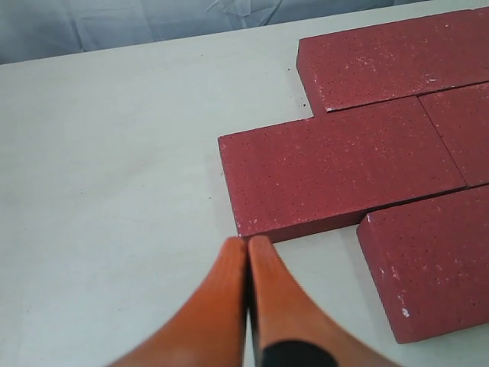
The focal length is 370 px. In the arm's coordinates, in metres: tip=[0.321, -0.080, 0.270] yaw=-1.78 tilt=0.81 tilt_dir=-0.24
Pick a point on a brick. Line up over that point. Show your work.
Brick: at (336, 172)
Where the gripper would land: (236, 322)
Error right in the picture ≈ 0.103 m
Error up in the picture ≈ 0.142 m
Picture right, in the arm's axes = (cos(yaw), sin(yaw)) = (cos(-1.78), sin(-1.78)) = (-0.208, -0.978)
Picture up, in the arm's axes = (-sin(yaw), cos(yaw)) = (0.978, -0.208)
Move = error right · picture right + error up · picture up = 0.103 · (-0.208, -0.978) + 0.142 · (0.978, -0.208) = (0.117, -0.130) m
New position = tip + move = (0.321, -0.080) + (0.117, -0.130) = (0.438, -0.210) m
Distance to move = √(0.117² + (-0.130)²) = 0.175 m
Lined up already (within 0.02 m)? 0.175 ≥ 0.02, so no
